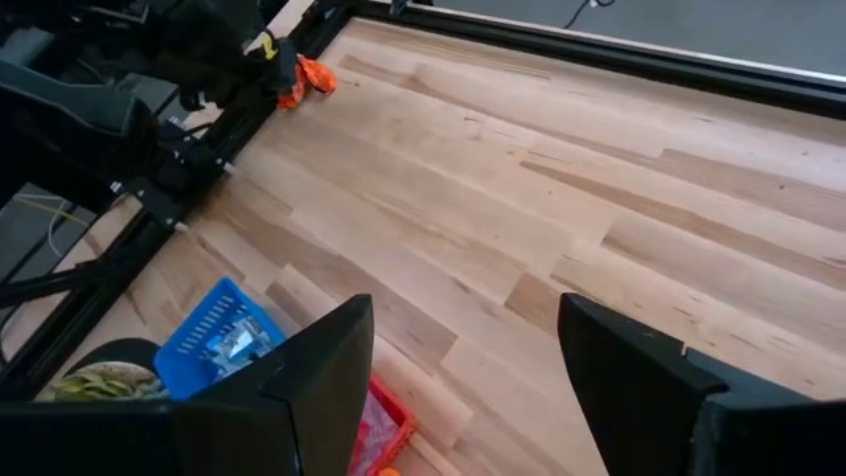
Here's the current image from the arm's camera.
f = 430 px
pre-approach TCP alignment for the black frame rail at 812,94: Right 30.5 centimetres; up 4.4 centimetres.
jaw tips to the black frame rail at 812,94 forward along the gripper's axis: 27.7 centimetres.
